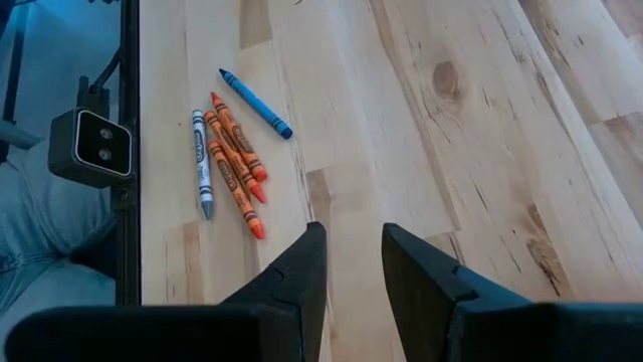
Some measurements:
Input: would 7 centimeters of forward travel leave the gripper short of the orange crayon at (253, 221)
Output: yes
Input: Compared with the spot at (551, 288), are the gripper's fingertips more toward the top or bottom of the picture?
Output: top
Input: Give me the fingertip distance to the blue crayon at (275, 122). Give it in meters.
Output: ~0.16 meters
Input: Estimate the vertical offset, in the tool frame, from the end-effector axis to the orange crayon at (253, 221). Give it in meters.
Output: down: 0.05 meters
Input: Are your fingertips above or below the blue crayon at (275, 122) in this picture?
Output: below
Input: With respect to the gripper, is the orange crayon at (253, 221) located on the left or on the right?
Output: left
